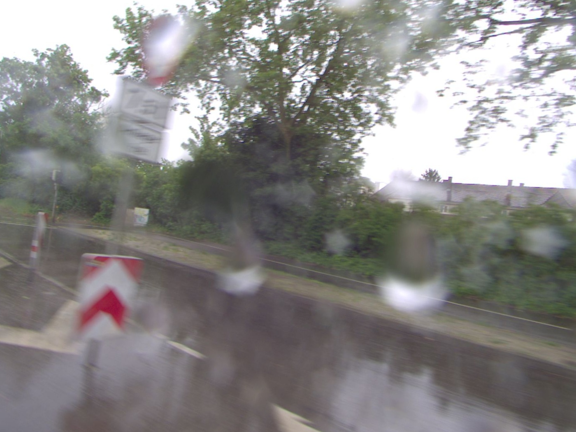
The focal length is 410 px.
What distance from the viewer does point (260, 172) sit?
61.4ft

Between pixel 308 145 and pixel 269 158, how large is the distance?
2.39 m

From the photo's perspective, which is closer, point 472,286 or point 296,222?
point 472,286

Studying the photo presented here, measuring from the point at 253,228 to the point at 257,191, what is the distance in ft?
14.7

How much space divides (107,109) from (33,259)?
485 centimetres

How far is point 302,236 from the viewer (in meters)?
18.2

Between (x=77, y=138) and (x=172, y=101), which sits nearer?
(x=77, y=138)

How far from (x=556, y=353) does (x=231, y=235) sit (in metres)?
16.5

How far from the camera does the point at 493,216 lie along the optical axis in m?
12.0

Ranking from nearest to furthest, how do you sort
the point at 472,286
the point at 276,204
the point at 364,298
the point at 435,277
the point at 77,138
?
the point at 77,138 → the point at 364,298 → the point at 472,286 → the point at 435,277 → the point at 276,204

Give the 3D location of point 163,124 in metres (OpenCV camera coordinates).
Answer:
(-1.17, -0.83, 3.85)

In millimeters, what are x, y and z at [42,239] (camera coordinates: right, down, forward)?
(-4422, 415, 7298)

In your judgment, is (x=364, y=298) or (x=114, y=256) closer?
(x=114, y=256)

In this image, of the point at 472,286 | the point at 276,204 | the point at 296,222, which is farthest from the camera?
the point at 276,204

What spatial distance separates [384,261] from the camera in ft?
48.2

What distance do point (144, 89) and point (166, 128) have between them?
1.29 feet

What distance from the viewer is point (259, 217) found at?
68.7ft

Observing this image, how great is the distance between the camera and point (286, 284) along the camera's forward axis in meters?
10.7

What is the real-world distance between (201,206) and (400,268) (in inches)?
587

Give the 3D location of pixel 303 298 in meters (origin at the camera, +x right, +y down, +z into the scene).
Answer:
(0.35, 1.81, 9.15)

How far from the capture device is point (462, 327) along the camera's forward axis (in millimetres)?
7812

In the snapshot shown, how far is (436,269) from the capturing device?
12997 millimetres

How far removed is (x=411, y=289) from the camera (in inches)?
518
